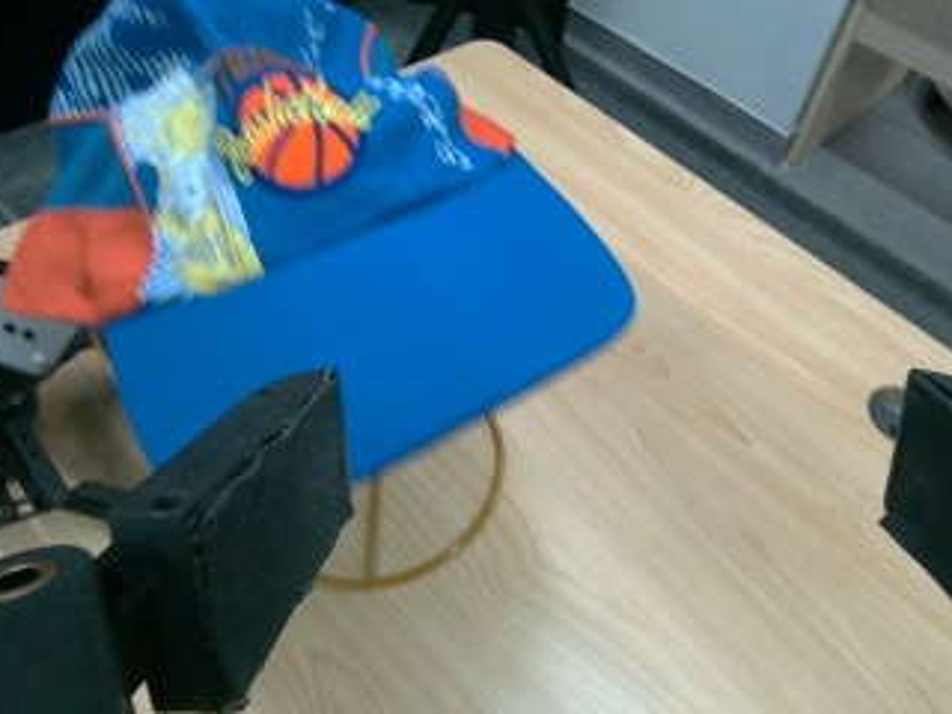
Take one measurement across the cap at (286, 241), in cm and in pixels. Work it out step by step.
True span ≈ 13.6 cm
Edges: (124, 397), (450, 84)
Span in the image = √((450 - 124)² + (397 - 84)²) = 452 px
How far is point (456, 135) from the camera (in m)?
0.209
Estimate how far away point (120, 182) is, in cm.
19.6
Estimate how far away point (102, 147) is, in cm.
19.7
